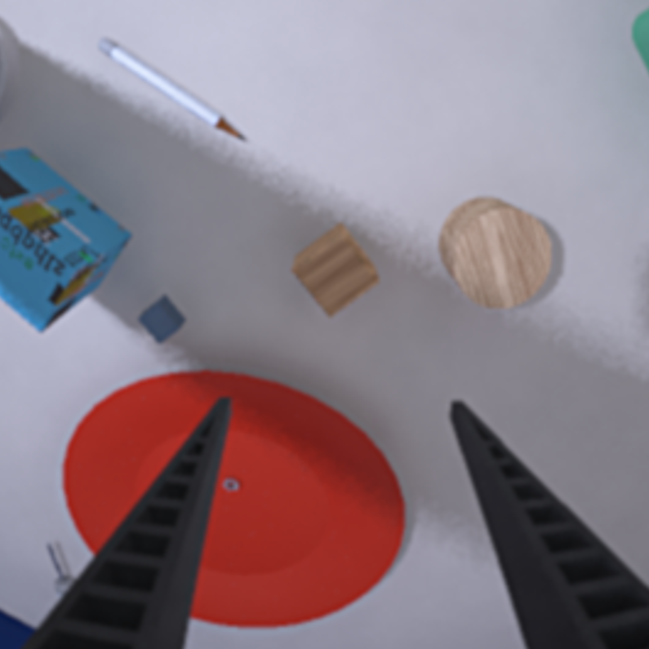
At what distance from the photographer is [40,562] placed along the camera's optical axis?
45.0 centimetres

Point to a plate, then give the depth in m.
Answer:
(282, 505), 0.406 m

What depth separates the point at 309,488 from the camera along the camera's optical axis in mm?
400

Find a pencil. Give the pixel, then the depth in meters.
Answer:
[165, 86], 0.294 meters

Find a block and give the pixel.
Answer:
(334, 270)

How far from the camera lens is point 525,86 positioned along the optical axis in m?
0.299

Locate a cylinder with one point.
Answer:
[495, 253]

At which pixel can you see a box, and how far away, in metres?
(28, 233), 0.250 metres

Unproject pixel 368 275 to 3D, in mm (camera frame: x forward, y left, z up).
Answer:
(307, -25, 27)

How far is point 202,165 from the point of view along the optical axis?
31.9 centimetres

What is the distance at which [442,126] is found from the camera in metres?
0.309

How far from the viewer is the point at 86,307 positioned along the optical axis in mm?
354

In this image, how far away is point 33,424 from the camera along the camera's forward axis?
0.391 m

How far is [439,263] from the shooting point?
0.341 m

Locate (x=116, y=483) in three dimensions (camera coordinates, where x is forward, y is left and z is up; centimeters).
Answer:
(39.8, 15.8, -12.7)
